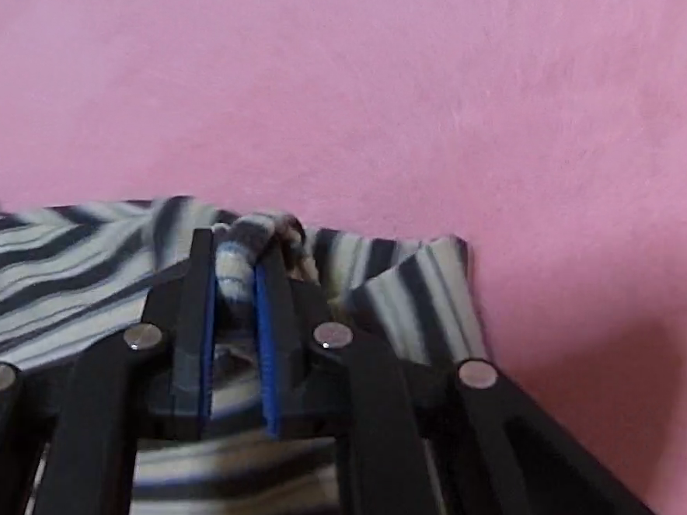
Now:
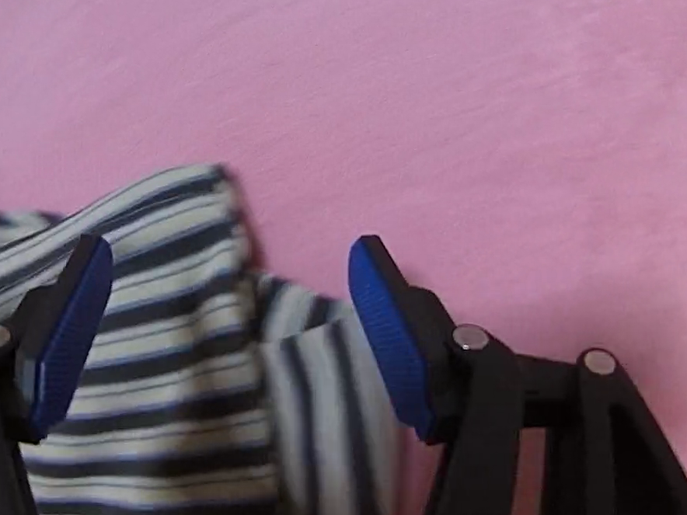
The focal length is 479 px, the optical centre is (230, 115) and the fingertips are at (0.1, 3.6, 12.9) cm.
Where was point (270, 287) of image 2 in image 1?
[322, 240]
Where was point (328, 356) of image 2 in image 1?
[404, 301]
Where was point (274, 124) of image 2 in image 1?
[299, 70]
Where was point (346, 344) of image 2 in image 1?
[425, 283]
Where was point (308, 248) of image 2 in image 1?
[354, 191]
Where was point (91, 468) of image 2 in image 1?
[142, 492]
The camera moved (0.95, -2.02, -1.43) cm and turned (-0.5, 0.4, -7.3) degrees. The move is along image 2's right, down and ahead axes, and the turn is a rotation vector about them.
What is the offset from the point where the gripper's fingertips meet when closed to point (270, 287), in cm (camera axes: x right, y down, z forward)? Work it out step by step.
Same point in image 1: (322, 240)
Lens distortion: too large to triangulate
Depth ≈ 16.3 cm
Right of the camera ≈ 1.4 cm
Down from the camera ≈ 6.1 cm
From the fingertips = (right, down, depth) - fingertips = (1.4, 6.1, 16.3) - (0.1, 3.6, 12.9) = (1.3, 2.5, 3.4) cm
Between the fingers? no
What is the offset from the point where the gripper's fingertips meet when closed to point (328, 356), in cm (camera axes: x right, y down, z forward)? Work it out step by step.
Same point in image 1: (404, 301)
Lens distortion: significant, but it mostly cancels in the depth
With the camera's turn undone = (404, 301) rotated by (0.5, -0.4, 7.3) degrees = (375, 316)
Parallax in x = 375 - 328 = 47 px
Pixels from centre = 375 - 230 = 145 px
Depth = (focal length × move right - pixels from centre × move ahead) / parallax = (479 × 0.95 - 145 × (-1.43)) / 47 = (455.05 - (-207.35)) / 47 = 662.4 / 47 = 14.1 cm
Right of the camera ≈ 3.2 cm
Down from the camera ≈ 8.0 cm
From the fingertips = (right, down, depth) - fingertips = (3.2, 8.0, 14.1) - (0.1, 3.6, 12.9) = (3.1, 4.4, 1.2) cm
Between the fingers? no
